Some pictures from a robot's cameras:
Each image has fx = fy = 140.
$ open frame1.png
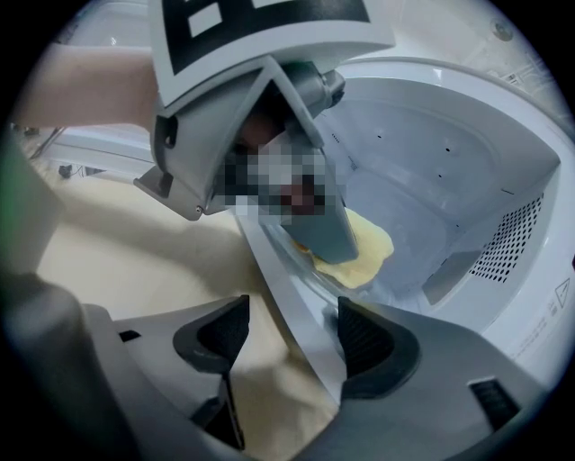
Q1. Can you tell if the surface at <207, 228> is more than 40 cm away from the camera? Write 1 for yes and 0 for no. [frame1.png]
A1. 0

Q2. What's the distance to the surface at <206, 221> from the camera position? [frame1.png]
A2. 17.9 cm

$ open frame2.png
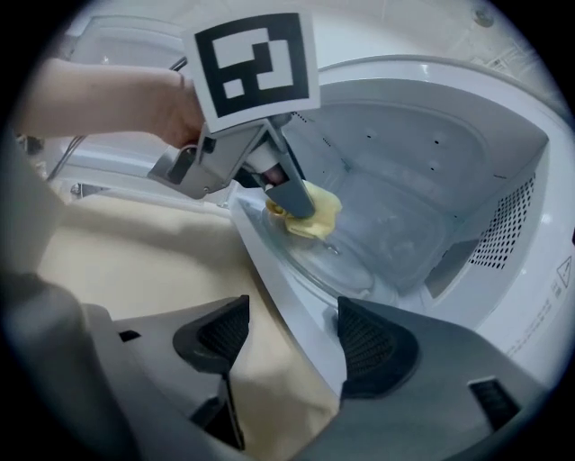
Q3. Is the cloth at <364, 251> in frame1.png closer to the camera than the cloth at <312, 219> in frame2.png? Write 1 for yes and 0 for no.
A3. 1

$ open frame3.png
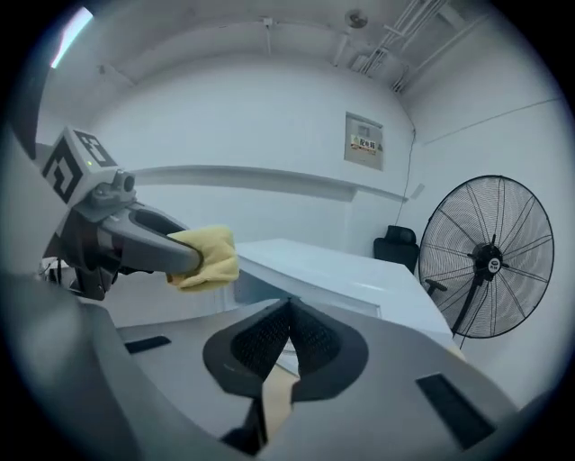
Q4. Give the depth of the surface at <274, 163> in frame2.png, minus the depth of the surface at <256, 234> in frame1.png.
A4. -3.6 cm

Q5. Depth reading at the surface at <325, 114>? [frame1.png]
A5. 18.8 cm

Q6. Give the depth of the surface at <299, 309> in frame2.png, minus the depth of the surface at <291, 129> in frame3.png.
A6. -93.8 cm

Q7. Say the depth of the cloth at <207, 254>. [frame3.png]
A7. 12.4 cm

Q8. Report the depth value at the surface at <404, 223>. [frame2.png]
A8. 23.2 cm

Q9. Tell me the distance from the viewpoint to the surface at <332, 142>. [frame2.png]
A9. 24.4 cm

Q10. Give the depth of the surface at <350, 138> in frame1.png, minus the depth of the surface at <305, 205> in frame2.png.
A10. 7.8 cm

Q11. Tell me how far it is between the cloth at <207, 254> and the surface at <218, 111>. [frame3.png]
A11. 153.2 cm

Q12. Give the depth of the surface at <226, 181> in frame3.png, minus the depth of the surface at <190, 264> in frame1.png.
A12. 105.8 cm

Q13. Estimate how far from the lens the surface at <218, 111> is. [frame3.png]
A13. 95.9 cm

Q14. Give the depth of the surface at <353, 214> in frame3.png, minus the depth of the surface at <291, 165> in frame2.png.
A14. 114.1 cm

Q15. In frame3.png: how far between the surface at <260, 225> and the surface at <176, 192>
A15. 95.7 cm

